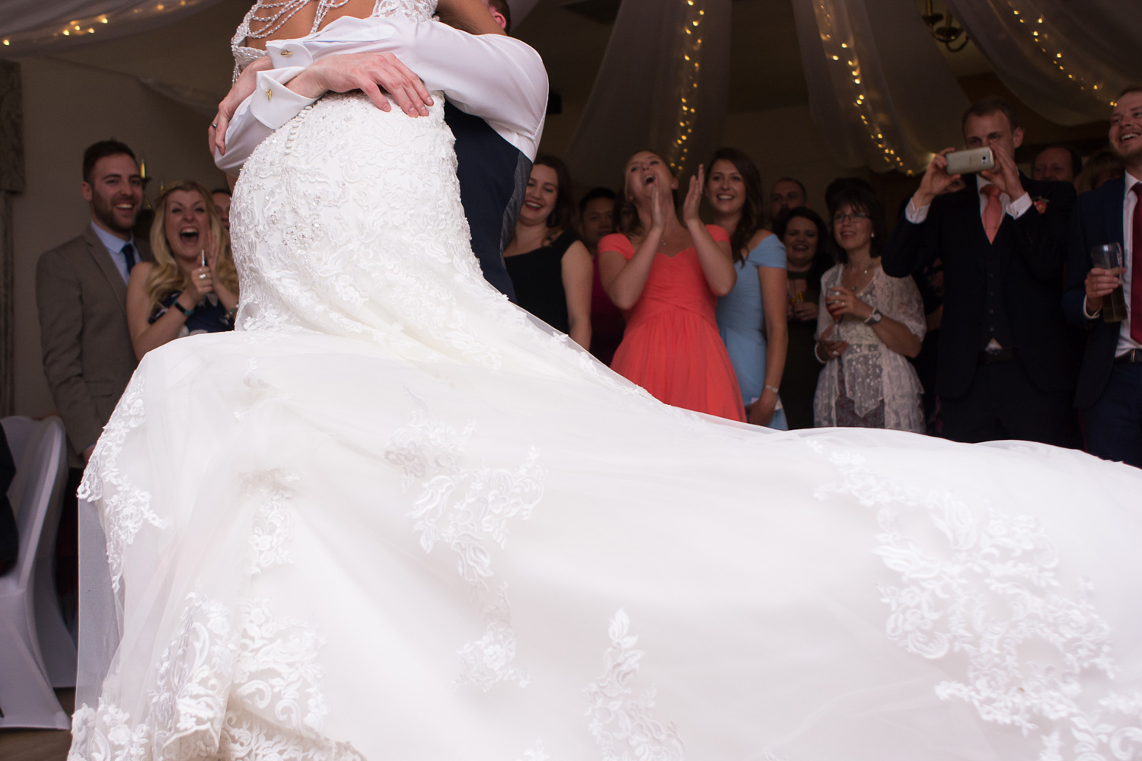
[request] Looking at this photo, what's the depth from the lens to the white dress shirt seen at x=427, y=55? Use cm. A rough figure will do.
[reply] The white dress shirt seen at x=427, y=55 sits about 204 centimeters away.
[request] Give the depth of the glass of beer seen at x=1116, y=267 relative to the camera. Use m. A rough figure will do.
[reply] It's 2.96 meters away.
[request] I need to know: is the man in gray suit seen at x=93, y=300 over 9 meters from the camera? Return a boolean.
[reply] false
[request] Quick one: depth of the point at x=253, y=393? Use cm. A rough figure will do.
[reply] Its depth is about 188 centimeters.
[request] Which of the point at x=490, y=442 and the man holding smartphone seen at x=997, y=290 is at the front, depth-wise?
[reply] The point at x=490, y=442 is in front.
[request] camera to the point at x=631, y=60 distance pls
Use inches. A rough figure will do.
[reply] I'd estimate 170 inches.
